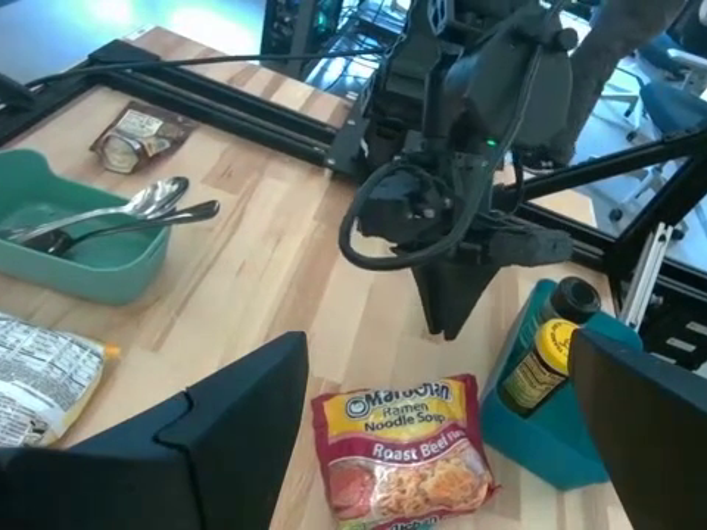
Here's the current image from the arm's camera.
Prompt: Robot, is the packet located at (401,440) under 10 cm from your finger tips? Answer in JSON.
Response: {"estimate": false}

